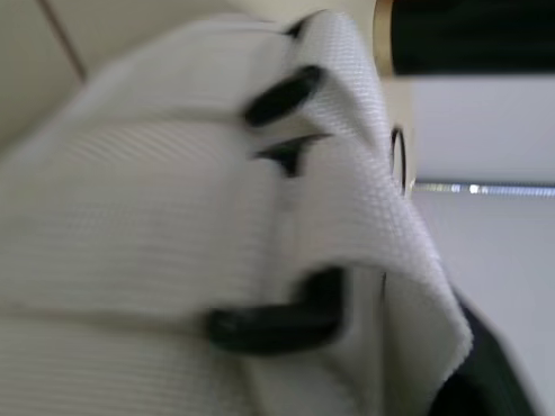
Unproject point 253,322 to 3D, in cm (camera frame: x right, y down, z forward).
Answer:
(-0.4, 1.8, 6.9)

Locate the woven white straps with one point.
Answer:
[148, 231]

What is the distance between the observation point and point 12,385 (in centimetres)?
7.5

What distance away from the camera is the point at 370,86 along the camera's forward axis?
9.4cm

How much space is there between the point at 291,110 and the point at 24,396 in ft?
0.23

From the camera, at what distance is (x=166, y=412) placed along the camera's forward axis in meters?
0.07

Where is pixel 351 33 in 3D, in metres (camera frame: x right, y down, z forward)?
(0.018, -0.041, 0.104)

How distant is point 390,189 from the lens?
63mm

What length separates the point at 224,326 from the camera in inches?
2.76

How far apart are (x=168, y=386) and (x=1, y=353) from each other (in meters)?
0.03

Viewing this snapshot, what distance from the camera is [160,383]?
7.4cm

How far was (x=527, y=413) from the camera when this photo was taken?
0.213ft

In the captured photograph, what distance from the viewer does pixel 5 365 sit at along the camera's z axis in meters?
0.08
